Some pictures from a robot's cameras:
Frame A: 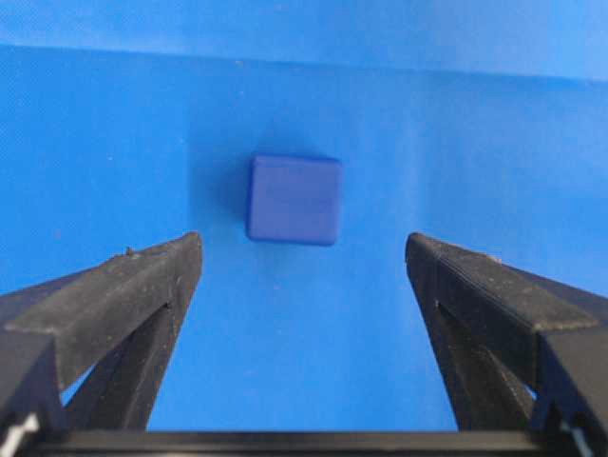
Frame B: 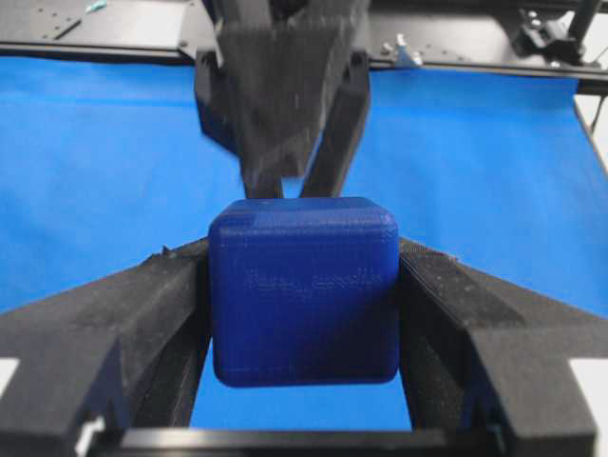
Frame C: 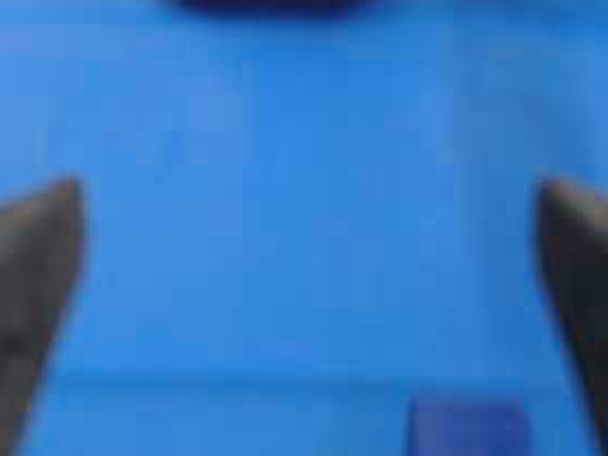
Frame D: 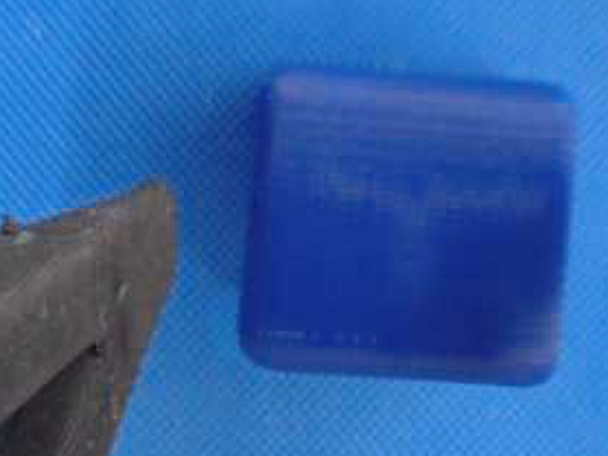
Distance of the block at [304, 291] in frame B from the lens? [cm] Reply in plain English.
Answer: Along the camera's viewing axis, the block at [304, 291] in frame B is 14.0 cm out.
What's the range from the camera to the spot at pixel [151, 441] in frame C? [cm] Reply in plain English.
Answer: The estimated depth of the spot at pixel [151, 441] in frame C from the camera is 50.8 cm.
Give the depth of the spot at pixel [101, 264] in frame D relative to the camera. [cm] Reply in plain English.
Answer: Along the camera's viewing axis, the spot at pixel [101, 264] in frame D is 14.1 cm out.
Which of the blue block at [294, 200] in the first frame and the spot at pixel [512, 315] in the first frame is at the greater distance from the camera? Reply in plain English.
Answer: Looking at the blue block at [294, 200] in the first frame and the spot at pixel [512, 315] in the first frame, the one further back is the blue block at [294, 200] in the first frame.
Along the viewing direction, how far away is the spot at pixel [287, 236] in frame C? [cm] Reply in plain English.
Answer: The spot at pixel [287, 236] in frame C is at a depth of 60.0 cm.
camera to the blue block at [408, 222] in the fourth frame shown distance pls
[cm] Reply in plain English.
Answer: The depth of the blue block at [408, 222] in the fourth frame shown is 17.5 cm.
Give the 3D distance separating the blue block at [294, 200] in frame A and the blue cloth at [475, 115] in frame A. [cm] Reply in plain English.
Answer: The 3D distance between the blue block at [294, 200] in frame A and the blue cloth at [475, 115] in frame A comes to 10.9 cm.
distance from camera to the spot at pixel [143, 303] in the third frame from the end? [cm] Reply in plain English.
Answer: The spot at pixel [143, 303] in the third frame from the end lies at roughly 10.7 cm from the camera.
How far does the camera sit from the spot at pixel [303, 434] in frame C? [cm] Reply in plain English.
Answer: Along the camera's viewing axis, the spot at pixel [303, 434] in frame C is 51.3 cm out.
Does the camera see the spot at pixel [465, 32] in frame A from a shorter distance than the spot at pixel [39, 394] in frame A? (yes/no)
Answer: No
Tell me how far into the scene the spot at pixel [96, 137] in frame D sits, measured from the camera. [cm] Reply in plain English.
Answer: The spot at pixel [96, 137] in frame D has a depth from the camera of 21.2 cm.
